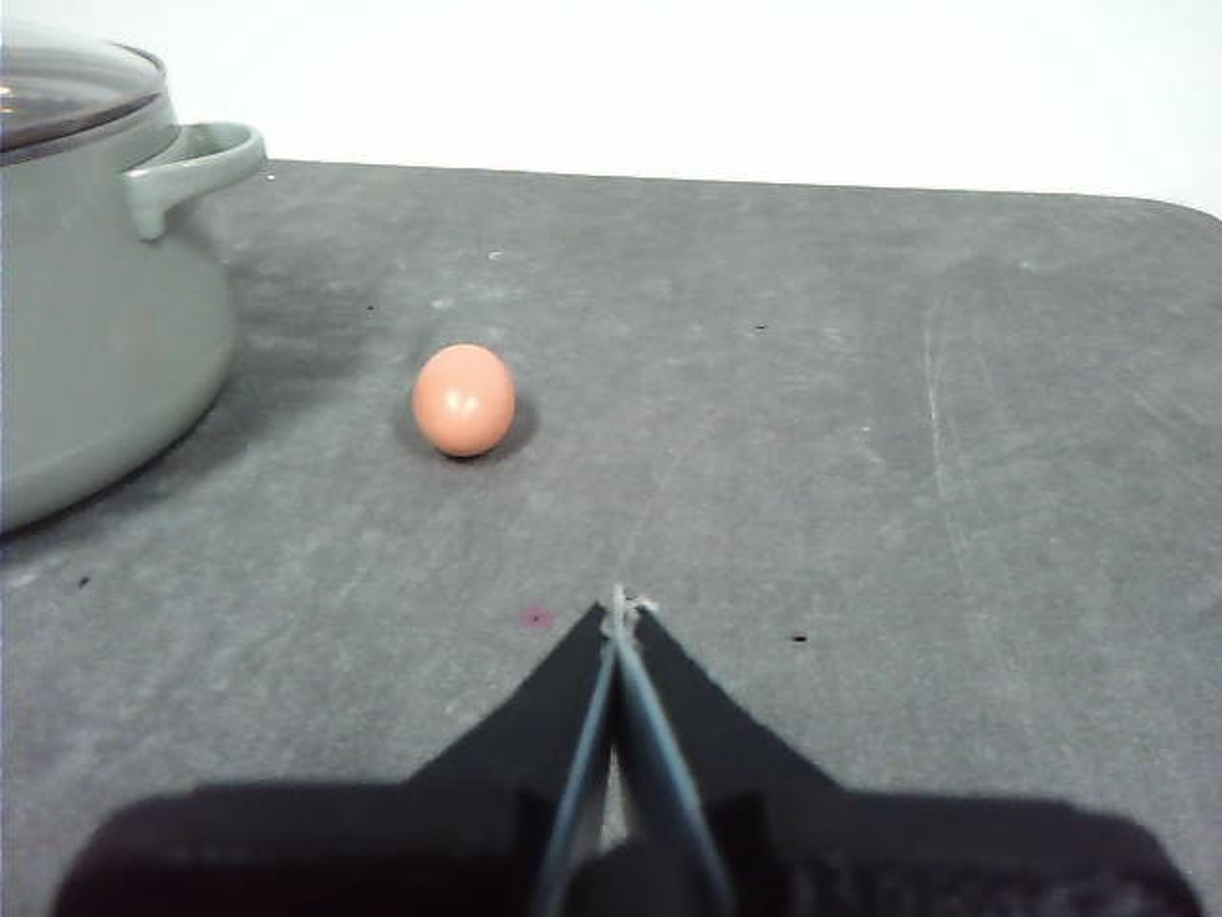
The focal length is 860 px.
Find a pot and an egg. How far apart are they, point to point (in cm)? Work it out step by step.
Pot: pixel (96, 325), depth ≈ 29.5 cm
Egg: pixel (463, 398), depth ≈ 35.0 cm
Gap in the image plane ≈ 11.6 cm
Depth gap = 35.0 − 29.5 = 5.5 cm
Total distance = √(gap in the image plane² + depth gap²) = √(11.6² + 5.5²) = 12.8 cm
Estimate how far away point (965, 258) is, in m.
0.582
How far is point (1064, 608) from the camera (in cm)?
30.1
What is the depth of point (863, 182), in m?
0.718
